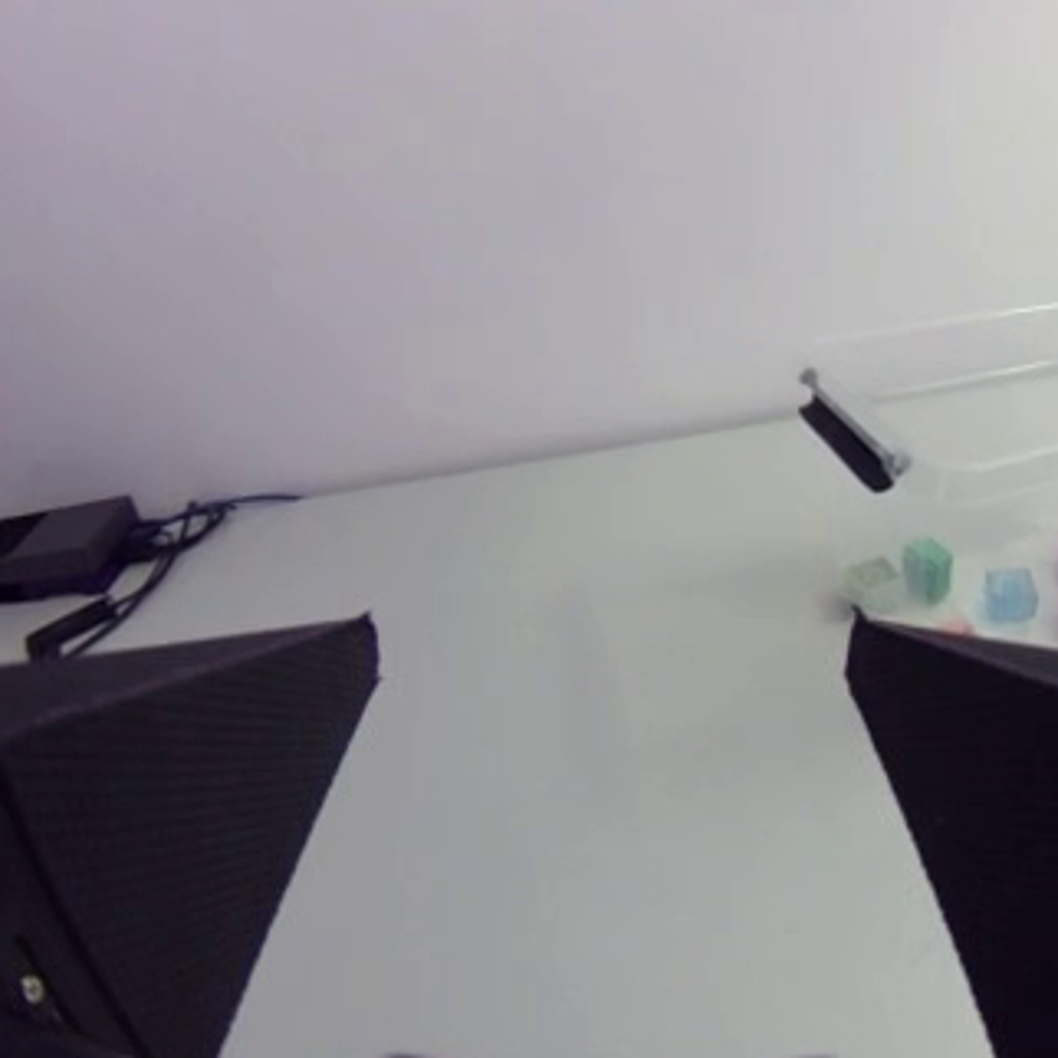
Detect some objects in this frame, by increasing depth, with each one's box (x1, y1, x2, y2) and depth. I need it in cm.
green cube: [904, 539, 953, 605], 32.7 cm
light blue cube: [986, 568, 1038, 624], 34.2 cm

